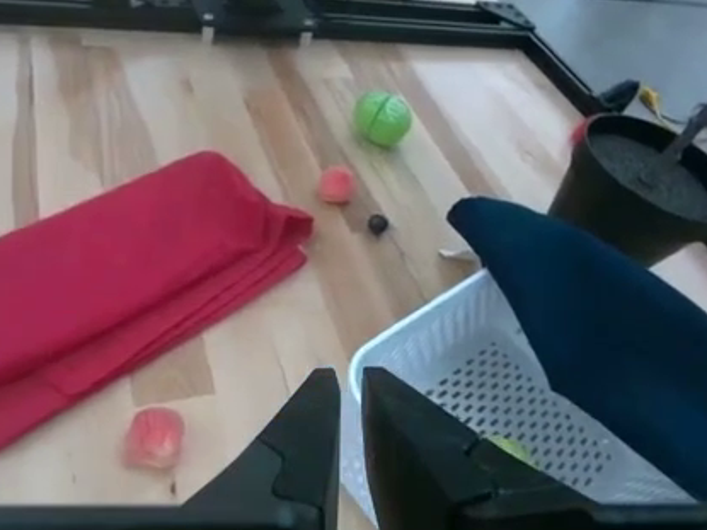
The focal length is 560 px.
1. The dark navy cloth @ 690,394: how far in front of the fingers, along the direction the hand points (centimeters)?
about 13.8 cm
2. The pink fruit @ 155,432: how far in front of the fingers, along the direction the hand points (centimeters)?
about 14.2 cm
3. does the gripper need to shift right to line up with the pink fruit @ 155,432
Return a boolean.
false
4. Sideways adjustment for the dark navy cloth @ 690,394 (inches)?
right 7.2 in
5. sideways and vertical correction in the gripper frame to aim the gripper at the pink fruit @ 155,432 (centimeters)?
left 8.1 cm, down 10.9 cm
